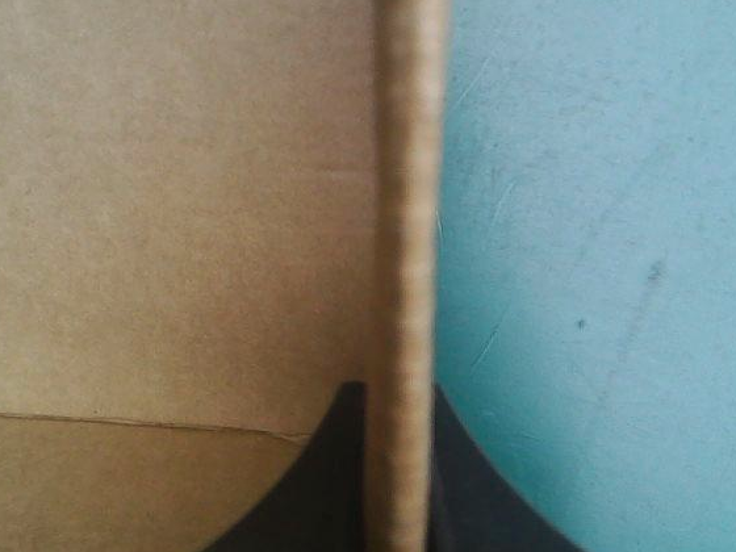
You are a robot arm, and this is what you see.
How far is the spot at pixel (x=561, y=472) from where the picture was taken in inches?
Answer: 11.3 in.
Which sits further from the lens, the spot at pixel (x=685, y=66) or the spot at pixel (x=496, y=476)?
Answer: The spot at pixel (x=685, y=66).
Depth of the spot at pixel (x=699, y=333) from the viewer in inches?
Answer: 10.9 in.
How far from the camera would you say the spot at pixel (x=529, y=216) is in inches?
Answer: 11.3 in.
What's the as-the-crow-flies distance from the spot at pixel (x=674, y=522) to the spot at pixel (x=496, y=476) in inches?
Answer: 9.4 in.
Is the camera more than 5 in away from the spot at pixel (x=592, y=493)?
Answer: Yes.
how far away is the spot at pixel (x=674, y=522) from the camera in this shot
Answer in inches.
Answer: 11.0 in.
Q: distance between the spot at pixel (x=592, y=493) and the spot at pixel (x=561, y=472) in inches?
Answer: 0.6 in.
